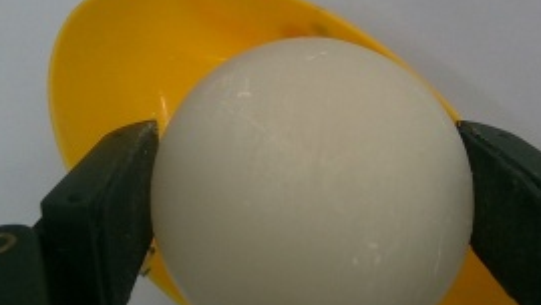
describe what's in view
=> A smooth, off-white round object sits between two dark gripper jaws, with a yellow bowl-like item behind it on a pale surface.
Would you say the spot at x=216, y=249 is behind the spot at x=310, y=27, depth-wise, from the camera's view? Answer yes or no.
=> no
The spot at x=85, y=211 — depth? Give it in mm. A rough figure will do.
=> I'd estimate 64 millimetres.
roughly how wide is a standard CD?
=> About 12 cm
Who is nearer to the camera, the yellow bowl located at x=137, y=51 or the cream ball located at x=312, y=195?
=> The cream ball, by the look of it.
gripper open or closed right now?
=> Partly open, jaws around an object
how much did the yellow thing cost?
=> Can't tell from the photo
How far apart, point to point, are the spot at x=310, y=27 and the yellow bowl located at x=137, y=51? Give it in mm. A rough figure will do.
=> ~50 millimetres
